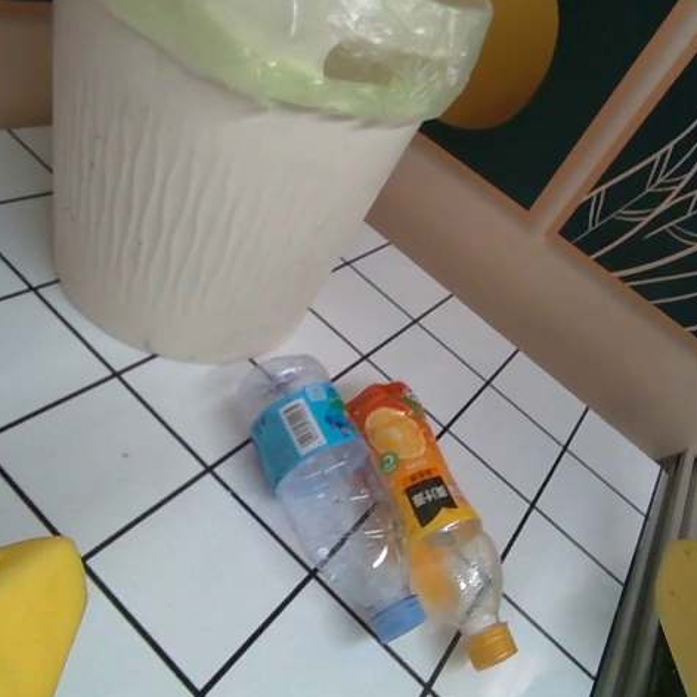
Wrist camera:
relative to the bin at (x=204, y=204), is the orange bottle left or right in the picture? right
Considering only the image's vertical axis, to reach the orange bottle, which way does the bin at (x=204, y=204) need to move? down
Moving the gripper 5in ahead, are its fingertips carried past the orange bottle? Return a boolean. false
